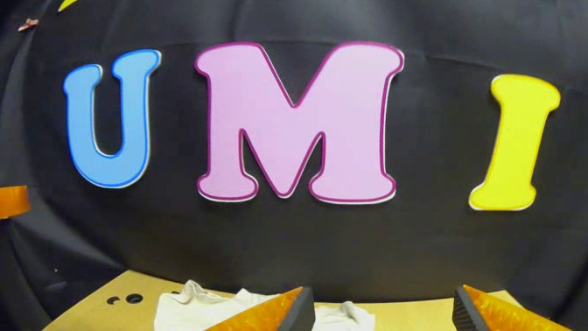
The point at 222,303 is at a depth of 0.592 m.
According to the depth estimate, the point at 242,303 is 0.600 m from the camera.
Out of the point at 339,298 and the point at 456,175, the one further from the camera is the point at 339,298.
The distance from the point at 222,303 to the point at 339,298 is 0.287 m.
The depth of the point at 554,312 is 0.422 m.
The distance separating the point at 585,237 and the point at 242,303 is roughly 0.896 m.
